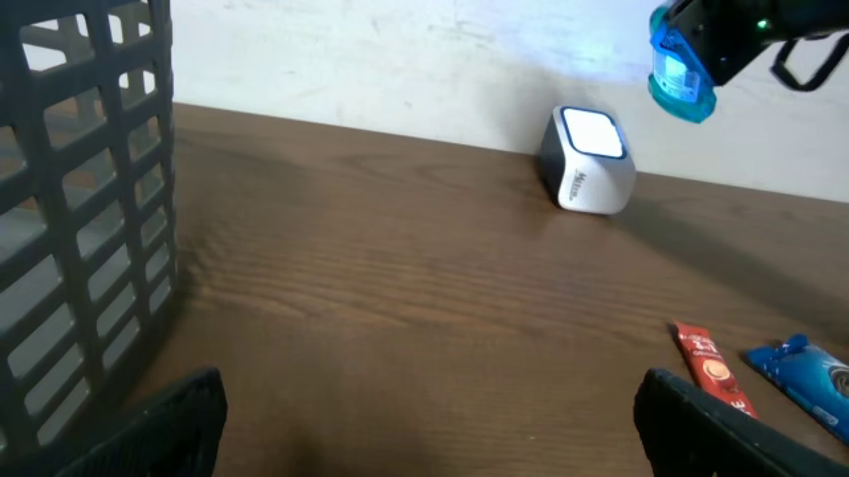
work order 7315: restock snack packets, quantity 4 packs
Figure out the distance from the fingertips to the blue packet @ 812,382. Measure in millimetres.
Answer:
356 mm
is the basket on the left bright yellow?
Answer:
no, it's grey
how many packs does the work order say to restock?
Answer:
4 packs
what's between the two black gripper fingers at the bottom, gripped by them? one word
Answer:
nothing
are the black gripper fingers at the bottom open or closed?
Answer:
open, spread wide apart
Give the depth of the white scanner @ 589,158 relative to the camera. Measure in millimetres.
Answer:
478 mm
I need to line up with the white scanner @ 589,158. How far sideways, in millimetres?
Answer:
179 mm to the right
